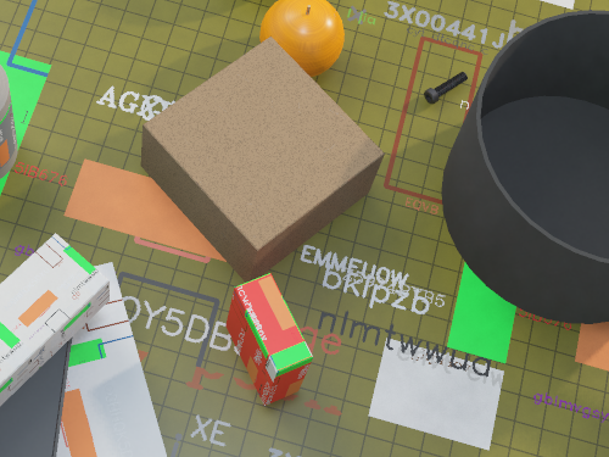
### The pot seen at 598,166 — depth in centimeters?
101 centimetres.

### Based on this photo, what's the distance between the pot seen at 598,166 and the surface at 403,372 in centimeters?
23 centimetres.

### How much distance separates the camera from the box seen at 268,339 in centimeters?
84 centimetres.

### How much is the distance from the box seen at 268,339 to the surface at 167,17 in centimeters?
31 centimetres.

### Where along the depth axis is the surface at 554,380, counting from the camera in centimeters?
93 centimetres.

